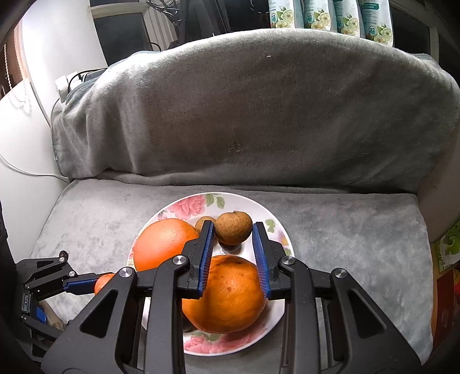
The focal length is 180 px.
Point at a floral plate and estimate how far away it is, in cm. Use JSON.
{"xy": [273, 220], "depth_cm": 17.1}
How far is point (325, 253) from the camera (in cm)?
16.0
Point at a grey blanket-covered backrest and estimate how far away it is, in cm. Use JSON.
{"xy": [258, 114], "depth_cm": 17.2}
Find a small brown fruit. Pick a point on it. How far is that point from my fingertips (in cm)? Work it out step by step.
Where the fingertips would meet: at (232, 230), depth ≈ 12.9 cm
Small brown fruit: at (233, 231), depth ≈ 11.6 cm
Ahead = object depth − fingertip depth = 11.6 − 12.9 = -1.3 cm
Right of the fingertips ≈ 0.1 cm
Down from the fingertips ≈ -0.3 cm
Distance = √(ahead² + right² + down²) = √((-1.3)² + 0.1² + (-0.3)²) = 1.3 cm
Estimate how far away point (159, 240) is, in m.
0.14
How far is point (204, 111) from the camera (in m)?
0.18
